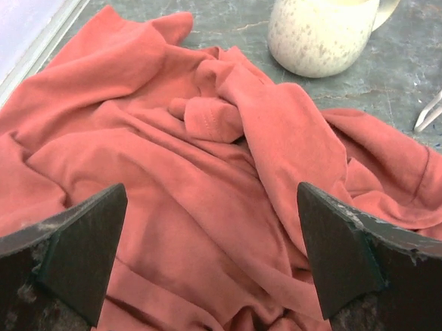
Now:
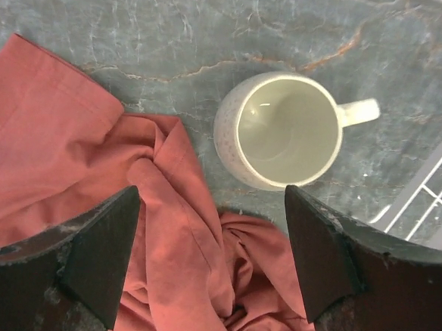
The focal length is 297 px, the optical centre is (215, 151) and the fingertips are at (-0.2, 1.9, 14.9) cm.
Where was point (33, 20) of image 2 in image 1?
[120, 8]
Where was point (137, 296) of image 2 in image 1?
[214, 149]
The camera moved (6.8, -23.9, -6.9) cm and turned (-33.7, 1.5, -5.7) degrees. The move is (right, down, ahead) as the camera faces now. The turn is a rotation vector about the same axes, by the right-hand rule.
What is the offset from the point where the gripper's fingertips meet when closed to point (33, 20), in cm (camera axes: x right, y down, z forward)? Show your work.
Match in image 1: (120, 8)
Lens distortion: small
Without the rotation = (120, 8) rotated by (33.7, -1.5, 5.7) degrees = (71, -380)
Parallax in y = -380 - 20 = -400 px
Pixels from centre = -380 - 151 = -531 px
Depth = (focal length × move down - pixels from centre × move ahead) / parallax = (297 × (-23.9) - (-531) × (-6.9)) / (-400) = (-7098.3 - 3663.9) / (-400) = -10762.2 / (-400) = 26.9 cm
Right of the camera ≈ -16.7 cm
Down from the camera ≈ -12.1 cm
From the fingertips = (right, down, depth) - fingertips = (-16.7, -12.1, 26.9) - (-0.2, 1.9, 14.9) = (-16.5, -14.0, 12.0) cm
Would closing now pinch that exact spot? no
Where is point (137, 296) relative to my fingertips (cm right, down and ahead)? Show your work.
Match in image 1: (214, 149)
Lens distortion: small
Without the rotation = (214, 149) rotated by (33.7, -1.5, 5.7) degrees = (215, -50)
Parallax in y = -50 - 296 = -346 px
Pixels from centre = -50 - 151 = -201 px
Depth = (focal length × move down - pixels from centre × move ahead) / parallax = (297 × (-23.9) - (-201) × (-6.9)) / (-346) = (-7098.3 - 1386.9) / (-346) = -8485.2 / (-346) = 24.5 cm
Right of the camera ≈ -6.5 cm
Down from the camera ≈ 12.2 cm
From the fingertips = (right, down, depth) - fingertips = (-6.5, 12.2, 24.5) - (-0.2, 1.9, 14.9) = (-6.3, 10.3, 9.6) cm
Would closing now pinch that exact spot? no
